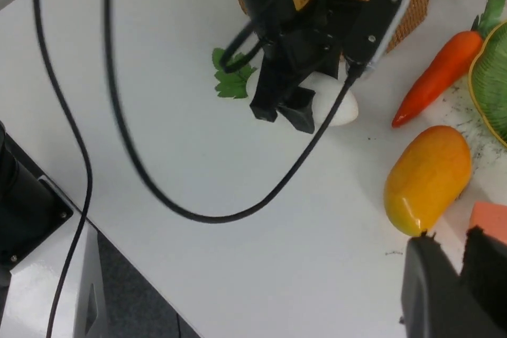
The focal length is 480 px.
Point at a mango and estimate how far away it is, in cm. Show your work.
Location: (428, 178)
Endpoints: (390, 221), (462, 136)
Span in the image = sqrt((462 - 390)**2 + (221 - 136)**2) = 111 px
Actual span ~ 11.1 cm
Distance from the camera = focal length * actual span / span in the image = 480 * 11.1 / 111 = 48.0 cm
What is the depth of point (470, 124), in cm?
53.9
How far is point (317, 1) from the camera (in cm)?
39.5
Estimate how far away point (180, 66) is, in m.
0.693
